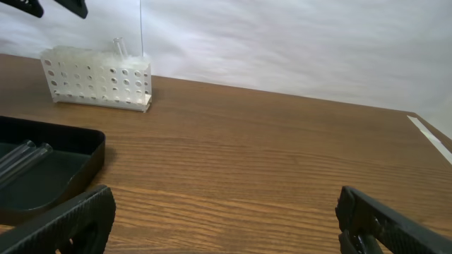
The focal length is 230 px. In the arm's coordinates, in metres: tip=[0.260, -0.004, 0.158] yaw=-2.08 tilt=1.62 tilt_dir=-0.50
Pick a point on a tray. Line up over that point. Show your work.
Tray: at (43, 173)
Where the gripper would land: below the picture
Error right in the picture ≈ -0.229 m
Error up in the picture ≈ 0.138 m
Picture right, in the arm's axes = (cos(yaw), sin(yaw)) = (cos(-2.08), sin(-2.08)) = (-0.487, -0.873)
Picture up, in the arm's axes = (-sin(yaw), cos(yaw)) = (0.873, -0.487)
Move = error right × picture right + error up × picture up = -0.229 × (-0.487, -0.873) + 0.138 × (0.873, -0.487) = (0.232, 0.133) m
New position = tip + move = (0.260, -0.004) + (0.232, 0.133) = (0.492, 0.129) m
Length of the move = √(0.232² + 0.133²) = 0.267 m
Already lined up (within 0.02 m)? 0.267 ≥ 0.02, so no
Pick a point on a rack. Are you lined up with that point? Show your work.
Rack: at (98, 80)
Where the gripper would land: below the picture
Error right in the picture ≈ -0.250 m
Error up in the picture ≈ 0.325 m
Picture right, in the arm's axes = (cos(yaw), sin(yaw)) = (cos(-2.08), sin(-2.08)) = (-0.487, -0.873)
Picture up, in the arm's axes = (-sin(yaw), cos(yaw)) = (0.873, -0.487)
Move = error right × picture right + error up × picture up = -0.250 × (-0.487, -0.873) + 0.325 × (0.873, -0.487) = (0.405, 0.060) m
New position = tip + move = (0.260, -0.004) + (0.405, 0.060) = (0.665, 0.056) m
Length of the move = √(0.405² + 0.060²) = 0.409 m
Lined up (within 0.02 m)? 0.409 ≥ 0.02, so no
